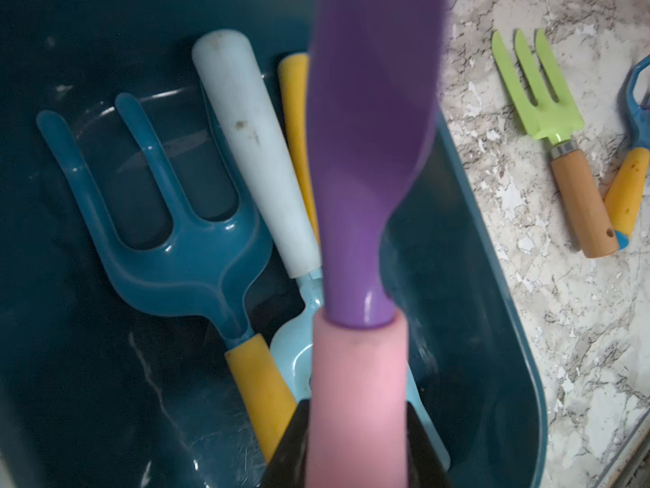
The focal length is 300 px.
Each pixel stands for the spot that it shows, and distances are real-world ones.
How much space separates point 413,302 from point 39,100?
0.627 ft

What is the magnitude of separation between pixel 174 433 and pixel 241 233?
89 millimetres

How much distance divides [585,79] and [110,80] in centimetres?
37.1

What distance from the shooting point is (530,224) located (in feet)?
0.753

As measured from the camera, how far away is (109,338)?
0.139m

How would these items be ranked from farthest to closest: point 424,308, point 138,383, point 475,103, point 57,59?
point 475,103 → point 424,308 → point 138,383 → point 57,59

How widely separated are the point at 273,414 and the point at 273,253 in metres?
0.071

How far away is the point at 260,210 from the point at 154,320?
68mm

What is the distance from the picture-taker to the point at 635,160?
0.253m

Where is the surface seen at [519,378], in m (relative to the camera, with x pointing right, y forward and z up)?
(0.090, 0.133, -0.058)

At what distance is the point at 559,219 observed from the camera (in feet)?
0.786

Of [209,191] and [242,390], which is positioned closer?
[242,390]

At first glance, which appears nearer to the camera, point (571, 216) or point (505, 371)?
point (505, 371)

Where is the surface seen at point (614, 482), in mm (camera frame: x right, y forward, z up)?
(234, 226, -180)

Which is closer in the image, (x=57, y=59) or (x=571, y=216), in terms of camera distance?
(x=57, y=59)

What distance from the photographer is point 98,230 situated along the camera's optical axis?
0.139 meters

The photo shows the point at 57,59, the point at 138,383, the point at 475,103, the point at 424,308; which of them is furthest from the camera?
the point at 475,103

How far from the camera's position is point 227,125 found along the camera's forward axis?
0.134 m

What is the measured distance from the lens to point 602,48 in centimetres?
28.1

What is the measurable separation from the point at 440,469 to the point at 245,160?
122 mm

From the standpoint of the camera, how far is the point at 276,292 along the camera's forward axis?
0.162 m

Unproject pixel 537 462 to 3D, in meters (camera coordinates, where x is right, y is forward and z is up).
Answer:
(0.093, 0.126, -0.090)

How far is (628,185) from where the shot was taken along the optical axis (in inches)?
9.55
